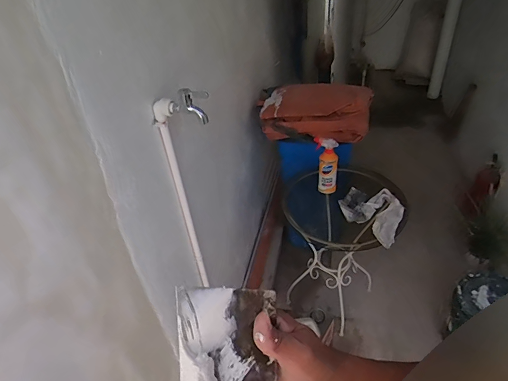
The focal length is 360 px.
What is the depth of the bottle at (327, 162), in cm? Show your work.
Opposite edges: (325, 138), (330, 194)
True span ~ 21.8 cm
Span in pixels = sqrt((330 - 325)**2 + (194 - 138)**2) = 56 px
Depth = focal length * true span / span in pixels = 360 * 21.8 / 56 = 140.1 cm
